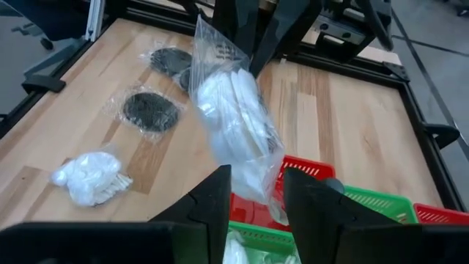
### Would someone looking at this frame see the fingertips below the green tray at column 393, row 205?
No

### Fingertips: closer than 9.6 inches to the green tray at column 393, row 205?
No

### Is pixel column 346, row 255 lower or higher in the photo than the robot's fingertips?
Lower

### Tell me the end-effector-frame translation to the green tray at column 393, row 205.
8.8 inches to the right; 6.6 inches down; 7.6 inches forward

